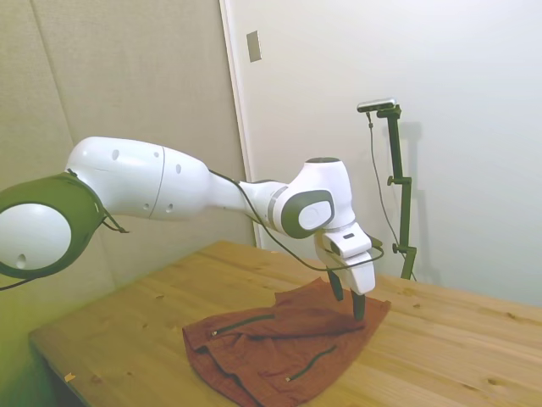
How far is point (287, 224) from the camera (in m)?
0.575
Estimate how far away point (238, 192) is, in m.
0.636
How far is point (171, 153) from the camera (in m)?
0.460
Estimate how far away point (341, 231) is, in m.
0.639
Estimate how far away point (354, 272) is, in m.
0.607
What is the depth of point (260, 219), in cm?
65.6
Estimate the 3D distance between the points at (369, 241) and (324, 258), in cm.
16.1
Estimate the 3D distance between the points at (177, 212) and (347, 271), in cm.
35.7
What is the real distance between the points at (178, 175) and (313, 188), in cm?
25.0
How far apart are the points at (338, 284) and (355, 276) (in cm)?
16.7
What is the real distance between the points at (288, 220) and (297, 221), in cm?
1.6
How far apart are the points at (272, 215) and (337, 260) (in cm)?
18.3
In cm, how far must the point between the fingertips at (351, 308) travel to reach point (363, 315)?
4.9
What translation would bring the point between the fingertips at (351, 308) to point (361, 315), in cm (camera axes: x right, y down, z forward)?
0.9, 0.0, -5.0
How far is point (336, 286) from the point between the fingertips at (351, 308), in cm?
5.7
